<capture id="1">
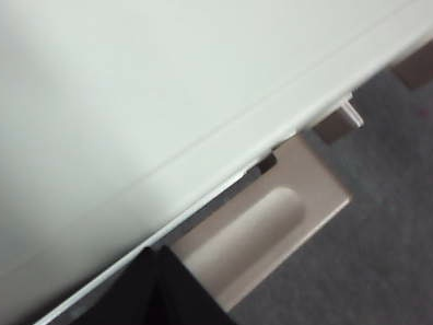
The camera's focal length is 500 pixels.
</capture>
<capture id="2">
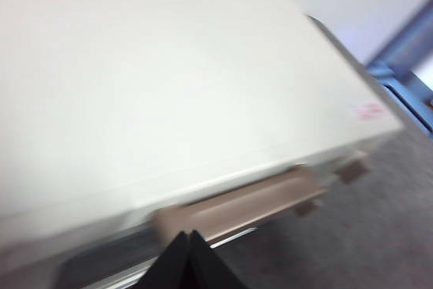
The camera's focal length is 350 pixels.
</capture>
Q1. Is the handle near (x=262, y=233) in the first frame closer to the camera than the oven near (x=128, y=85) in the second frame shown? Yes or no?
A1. Yes.

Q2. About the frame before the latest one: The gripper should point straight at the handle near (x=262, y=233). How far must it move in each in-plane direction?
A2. Right 27 millimeters, up 1 millimeter.

